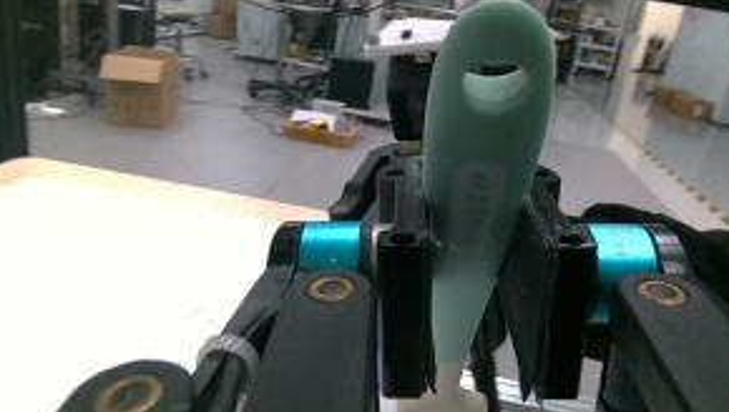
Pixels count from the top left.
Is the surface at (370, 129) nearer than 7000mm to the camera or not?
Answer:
yes
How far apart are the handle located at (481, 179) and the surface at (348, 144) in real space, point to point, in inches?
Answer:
approximately 114.2in
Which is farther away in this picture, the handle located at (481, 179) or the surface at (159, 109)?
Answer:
the surface at (159, 109)
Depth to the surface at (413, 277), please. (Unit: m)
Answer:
approximately 0.080m
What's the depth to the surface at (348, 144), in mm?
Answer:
approximately 2965mm
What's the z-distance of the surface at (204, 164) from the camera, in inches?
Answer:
approximately 97.7in
